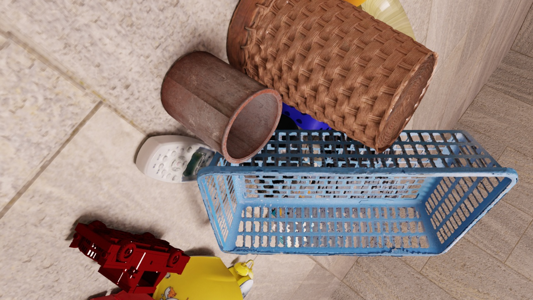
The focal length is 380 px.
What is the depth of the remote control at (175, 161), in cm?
48.0
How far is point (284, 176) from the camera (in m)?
0.749
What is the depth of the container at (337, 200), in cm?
54.4
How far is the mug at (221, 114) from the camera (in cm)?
43.7
